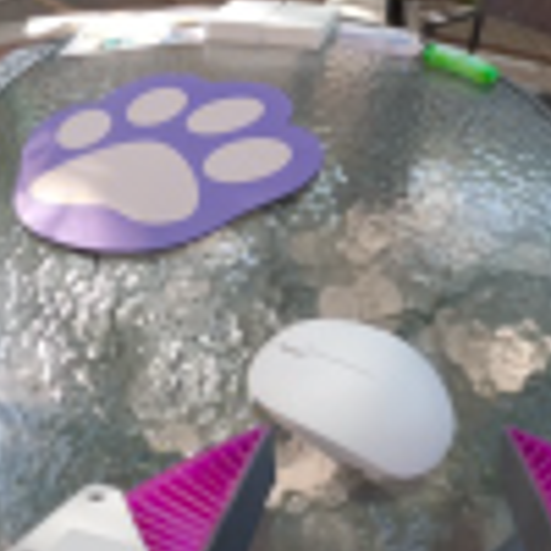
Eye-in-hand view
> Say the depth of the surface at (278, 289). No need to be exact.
28 centimetres
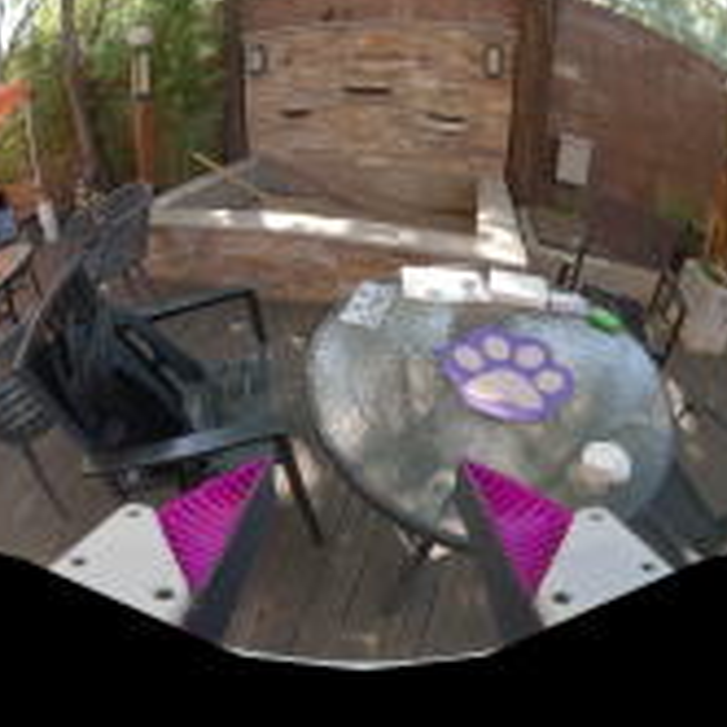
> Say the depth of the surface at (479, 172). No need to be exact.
308 centimetres
